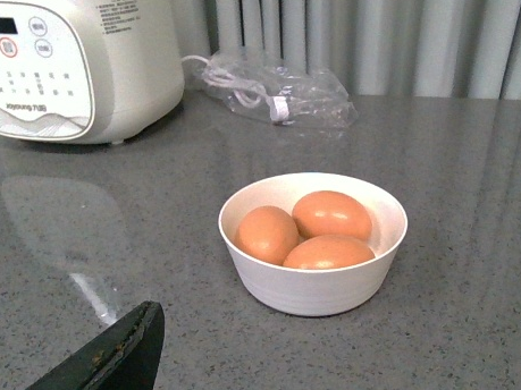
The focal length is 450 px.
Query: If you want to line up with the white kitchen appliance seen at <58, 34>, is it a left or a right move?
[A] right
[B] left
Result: B
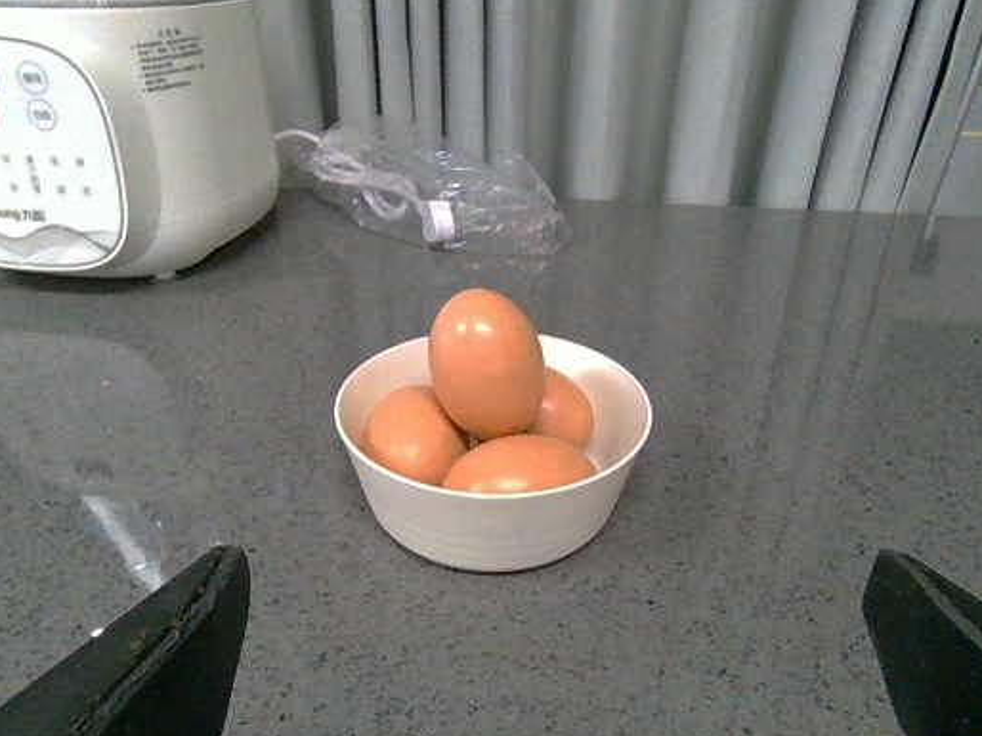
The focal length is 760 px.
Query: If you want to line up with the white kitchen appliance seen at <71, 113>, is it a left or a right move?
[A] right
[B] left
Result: B
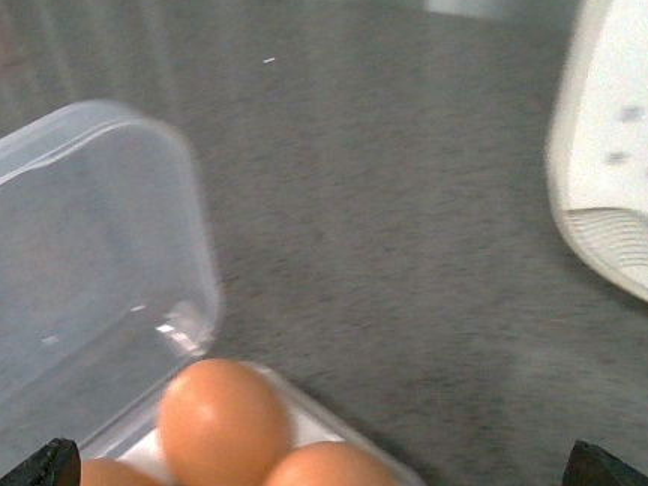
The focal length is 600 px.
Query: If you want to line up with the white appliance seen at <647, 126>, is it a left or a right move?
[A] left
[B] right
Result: B
